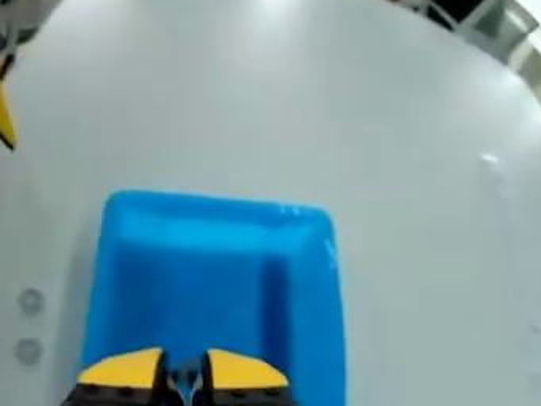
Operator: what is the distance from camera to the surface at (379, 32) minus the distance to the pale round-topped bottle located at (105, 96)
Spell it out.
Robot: Not in frame.
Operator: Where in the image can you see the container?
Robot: (210, 254)
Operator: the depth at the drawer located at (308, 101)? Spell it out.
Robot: Not in the image.
